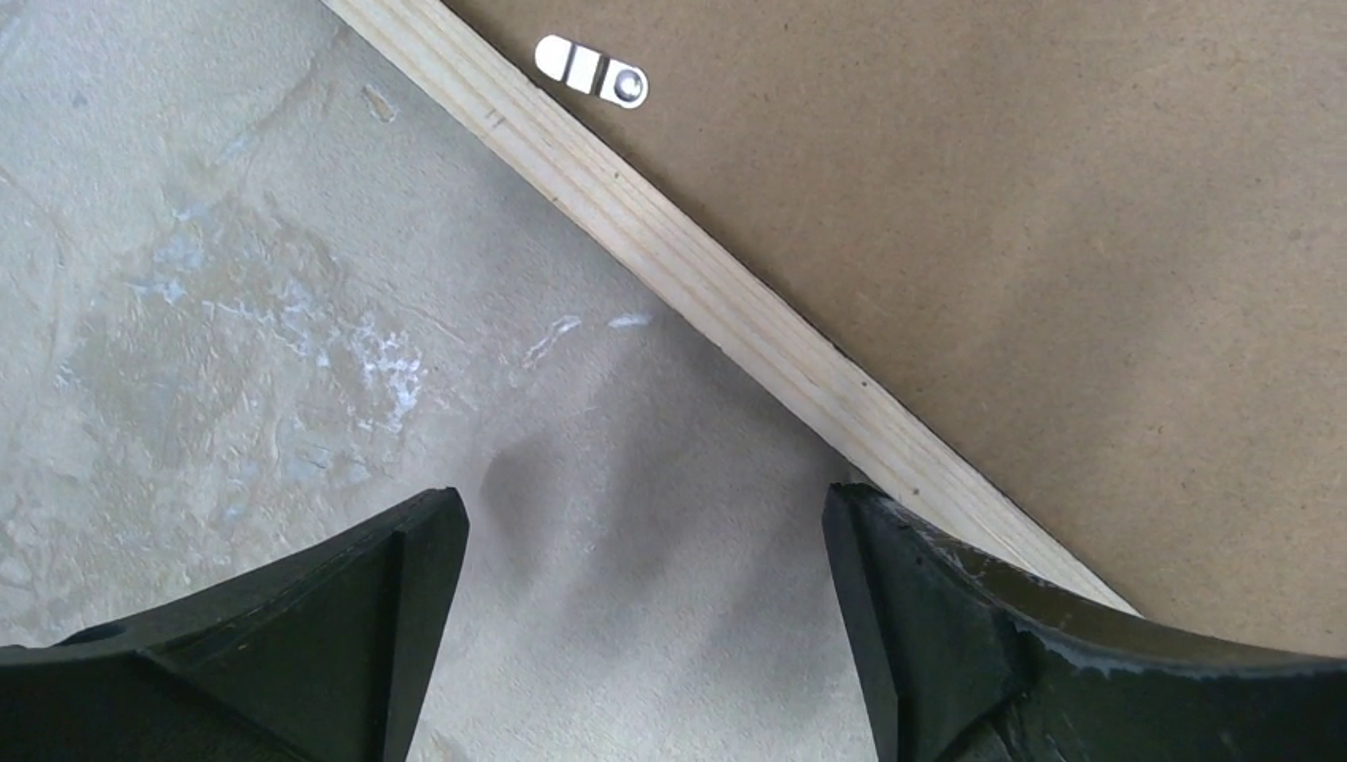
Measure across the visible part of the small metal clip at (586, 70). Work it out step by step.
Real size ≈ 2.5 cm
Opposite edges: (535, 50), (647, 95)
Size in pixels = √((647 − 535)² + (95 − 50)²) = 121 px
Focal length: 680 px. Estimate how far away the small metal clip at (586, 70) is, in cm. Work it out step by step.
Depth = focal length × real size ÷ size in pixels = 680 × 2.5 ÷ 121 = 14.0 cm
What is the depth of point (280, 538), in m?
0.168
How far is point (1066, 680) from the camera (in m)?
0.063
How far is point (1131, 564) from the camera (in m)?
0.143
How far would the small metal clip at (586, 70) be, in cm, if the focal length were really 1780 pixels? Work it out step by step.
Depth = focal length × real size ÷ size in pixels = 1780 × 2.5 ÷ 121 = 36.8 cm
